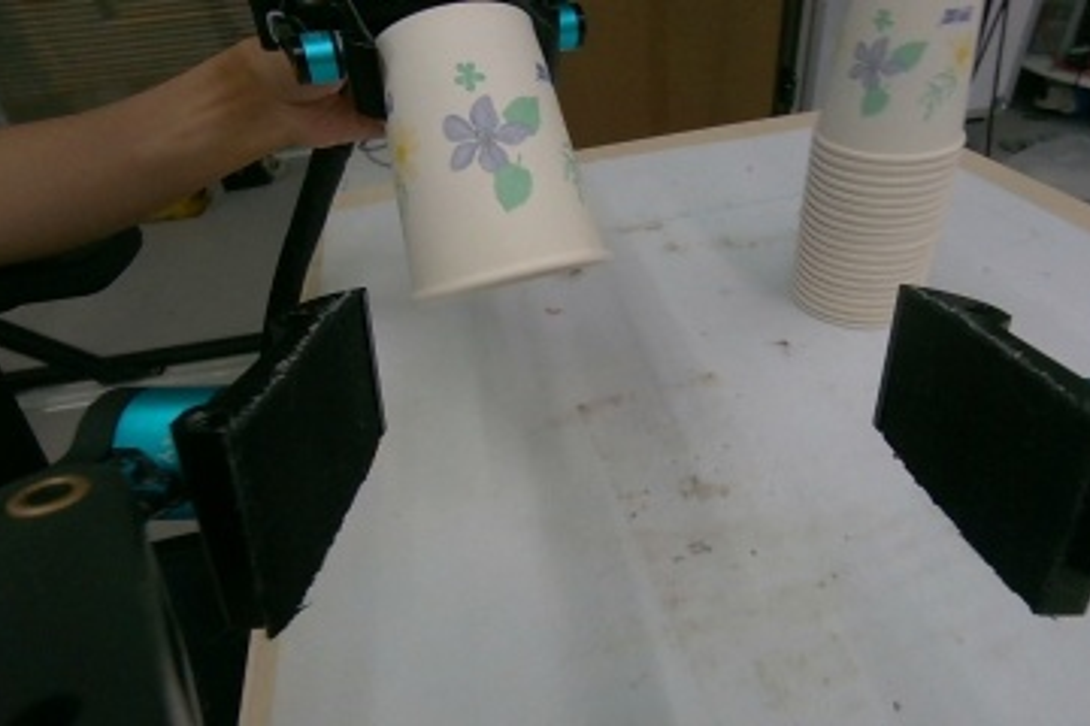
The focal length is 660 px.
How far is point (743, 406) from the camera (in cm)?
32.3
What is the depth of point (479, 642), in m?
0.24
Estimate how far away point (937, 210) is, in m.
0.33
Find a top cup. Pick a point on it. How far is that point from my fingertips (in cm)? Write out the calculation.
Where the fingertips would meet: at (629, 400), depth: about 11.2 cm
Top cup: at (891, 113), depth: about 29.5 cm
Ahead = object depth - fingertip depth = 29.5 - 11.2 = 18.3 cm
Right of the fingertips: about 13.3 cm
Down from the fingertips: about -11.9 cm
Total distance = sqrt(ahead^2 + right^2 + down^2) = sqrt(18.3^2 + 13.3^2 + (-11.9)^2) = 25.6 cm
